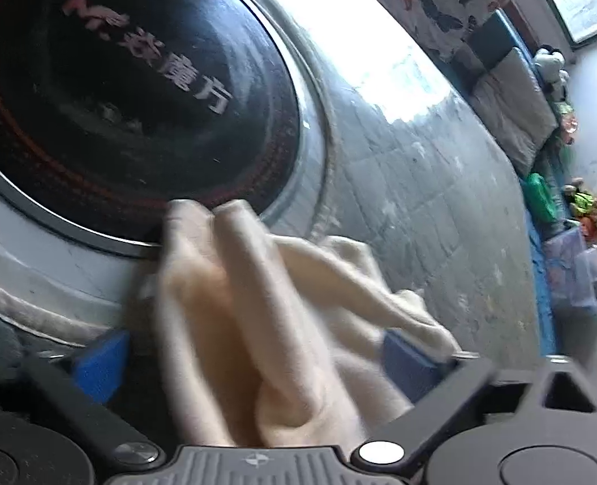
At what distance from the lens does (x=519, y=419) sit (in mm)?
68

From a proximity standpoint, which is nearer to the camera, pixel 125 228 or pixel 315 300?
pixel 125 228

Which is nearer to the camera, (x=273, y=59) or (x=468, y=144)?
(x=273, y=59)

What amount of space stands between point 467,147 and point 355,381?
43.3cm

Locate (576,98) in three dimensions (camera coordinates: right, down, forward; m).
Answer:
(1.955, -0.967, 2.321)

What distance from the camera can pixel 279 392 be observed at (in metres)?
0.147

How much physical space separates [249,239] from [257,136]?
4.32 inches

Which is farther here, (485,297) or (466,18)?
(466,18)

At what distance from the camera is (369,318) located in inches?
8.00

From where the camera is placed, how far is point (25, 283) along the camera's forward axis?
0.435 feet

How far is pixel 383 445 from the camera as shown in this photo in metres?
0.067

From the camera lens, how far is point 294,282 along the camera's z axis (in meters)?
0.187

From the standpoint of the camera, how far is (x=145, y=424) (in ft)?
0.478

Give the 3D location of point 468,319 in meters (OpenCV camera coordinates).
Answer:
(0.162, 0.073, 0.372)

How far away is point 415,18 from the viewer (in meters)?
1.545

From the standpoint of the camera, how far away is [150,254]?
17.5 cm

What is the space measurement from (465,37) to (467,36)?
0.042ft

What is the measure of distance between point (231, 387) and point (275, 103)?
0.611 ft

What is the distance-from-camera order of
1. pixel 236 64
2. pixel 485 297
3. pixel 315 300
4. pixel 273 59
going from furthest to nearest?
pixel 485 297
pixel 273 59
pixel 236 64
pixel 315 300

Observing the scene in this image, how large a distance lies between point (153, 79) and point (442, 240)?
0.937 ft

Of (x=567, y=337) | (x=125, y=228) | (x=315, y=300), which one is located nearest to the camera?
(x=125, y=228)

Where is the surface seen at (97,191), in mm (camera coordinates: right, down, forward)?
(-86, -22, 166)

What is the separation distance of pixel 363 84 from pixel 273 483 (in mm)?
359
